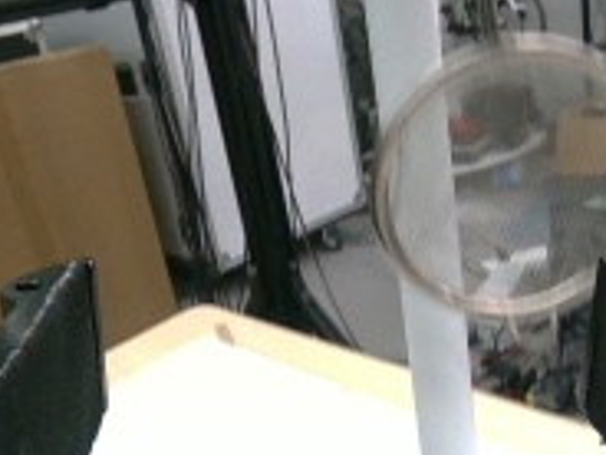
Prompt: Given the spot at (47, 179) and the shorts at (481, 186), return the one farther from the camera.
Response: Not in frame

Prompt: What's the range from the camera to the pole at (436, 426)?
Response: About 0.24 meters

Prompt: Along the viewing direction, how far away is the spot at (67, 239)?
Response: About 2.10 meters

